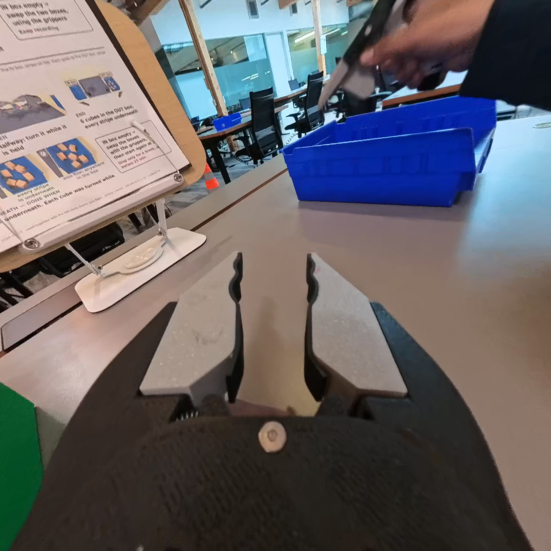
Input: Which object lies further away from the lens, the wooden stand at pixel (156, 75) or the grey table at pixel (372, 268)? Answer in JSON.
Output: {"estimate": "wooden stand"}
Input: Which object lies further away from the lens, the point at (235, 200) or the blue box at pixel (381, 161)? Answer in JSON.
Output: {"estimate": "point at (235, 200)"}
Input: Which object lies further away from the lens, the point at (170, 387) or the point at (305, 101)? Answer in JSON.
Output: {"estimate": "point at (305, 101)"}
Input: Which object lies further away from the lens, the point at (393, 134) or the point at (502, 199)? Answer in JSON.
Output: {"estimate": "point at (393, 134)"}
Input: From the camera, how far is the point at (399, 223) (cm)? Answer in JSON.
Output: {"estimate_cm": 32.8}
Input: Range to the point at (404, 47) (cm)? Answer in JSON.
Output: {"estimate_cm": 27.2}
